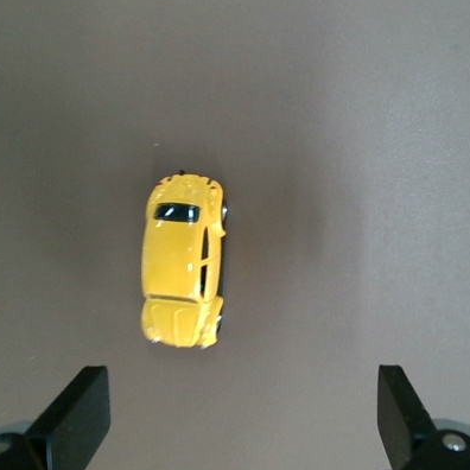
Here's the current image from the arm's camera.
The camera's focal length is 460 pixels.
(1) how far is the car at (184, 262) off the gripper centerline, left or right? A rough figure will do. Use a full sentence.
Solution: Measured left/right from the fingertips, the car at (184, 262) sits 4 cm left.
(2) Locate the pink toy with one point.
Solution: I'd need a view that shows the pink toy, and this one doesn't.
